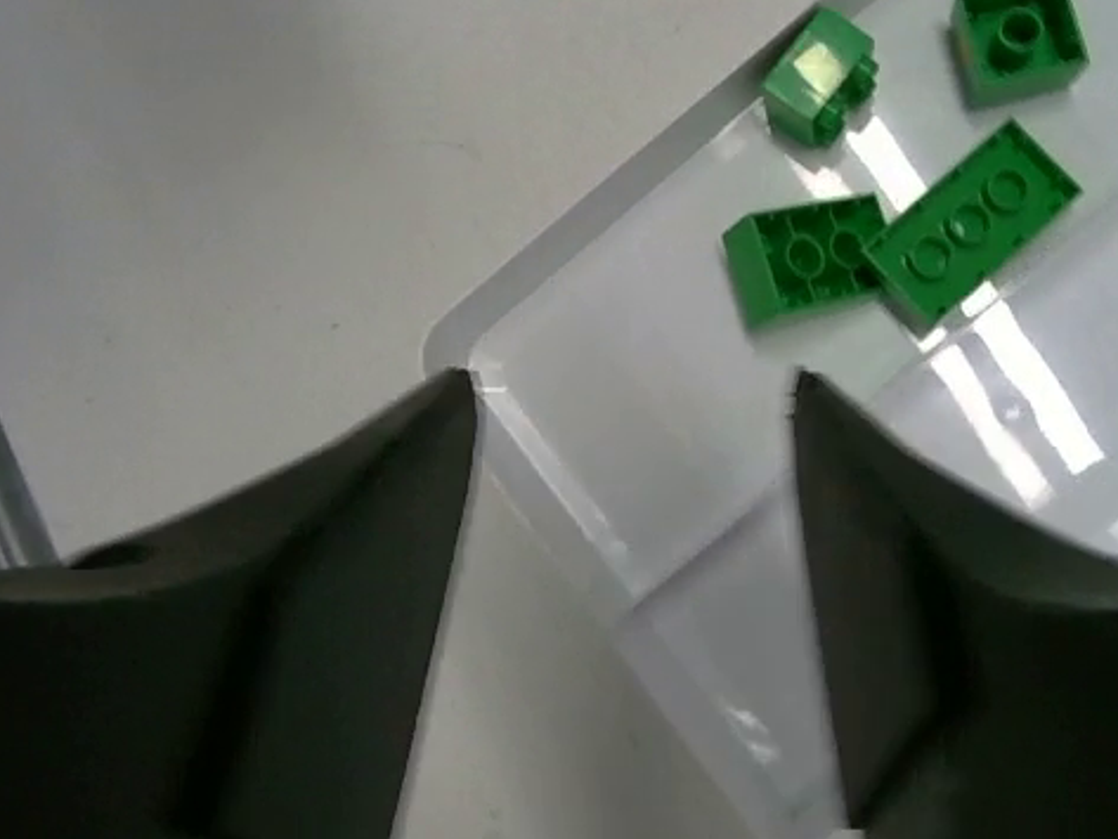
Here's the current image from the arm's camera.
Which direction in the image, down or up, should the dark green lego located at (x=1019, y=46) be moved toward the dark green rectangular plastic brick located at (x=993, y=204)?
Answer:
Down.
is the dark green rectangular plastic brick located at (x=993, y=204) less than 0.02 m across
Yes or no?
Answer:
No.
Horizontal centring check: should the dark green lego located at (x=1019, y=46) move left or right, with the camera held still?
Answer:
Left.
